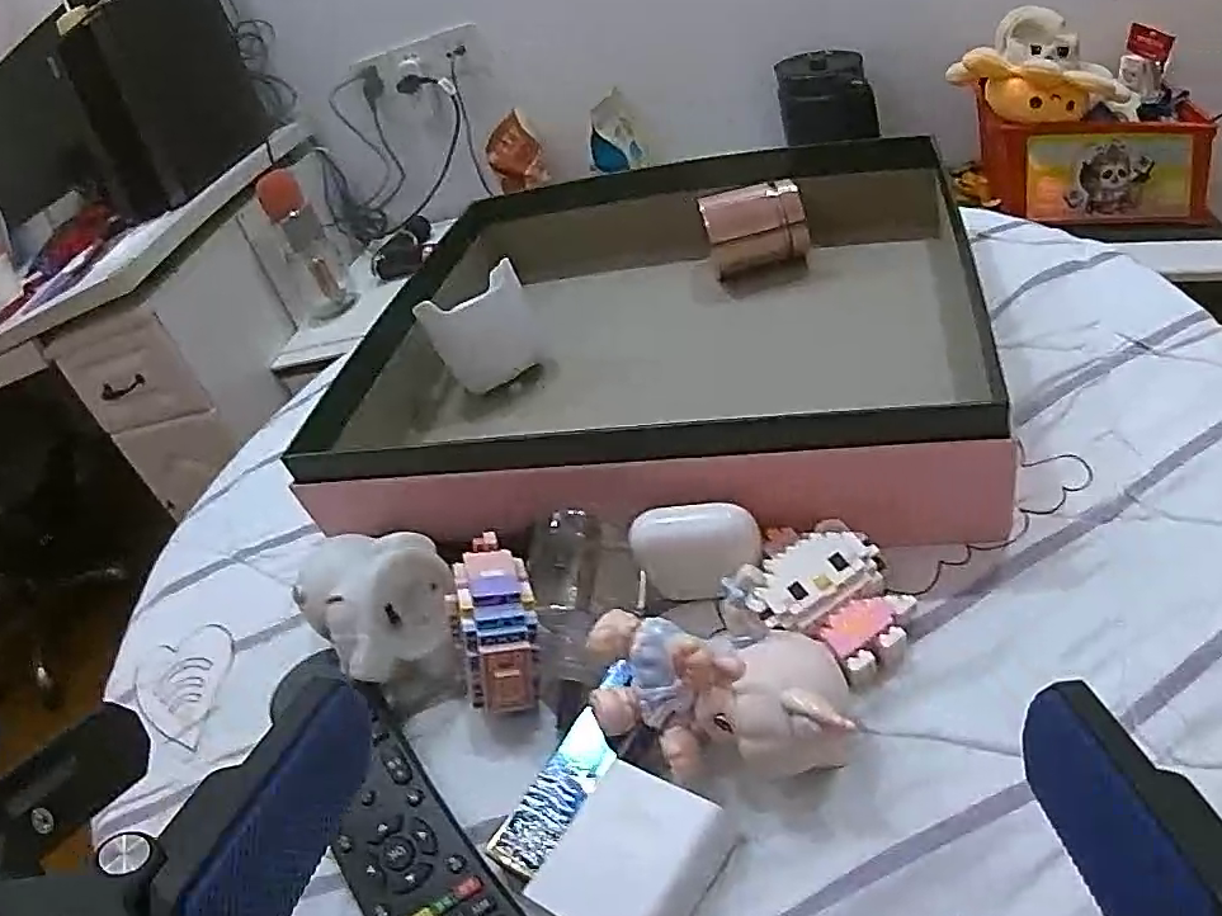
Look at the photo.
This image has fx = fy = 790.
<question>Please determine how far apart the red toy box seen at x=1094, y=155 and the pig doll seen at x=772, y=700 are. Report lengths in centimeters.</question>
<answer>97.3 centimeters</answer>
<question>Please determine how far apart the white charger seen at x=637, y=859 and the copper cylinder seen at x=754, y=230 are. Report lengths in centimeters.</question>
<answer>30.2 centimeters</answer>
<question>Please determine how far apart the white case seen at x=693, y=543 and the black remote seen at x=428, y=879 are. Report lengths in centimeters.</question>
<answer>13.4 centimeters</answer>
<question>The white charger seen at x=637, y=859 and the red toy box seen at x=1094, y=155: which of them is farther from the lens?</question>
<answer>The red toy box</answer>
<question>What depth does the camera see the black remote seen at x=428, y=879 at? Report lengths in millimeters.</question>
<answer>198 millimeters</answer>
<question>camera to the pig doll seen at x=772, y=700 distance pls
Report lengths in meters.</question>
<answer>0.190 meters</answer>
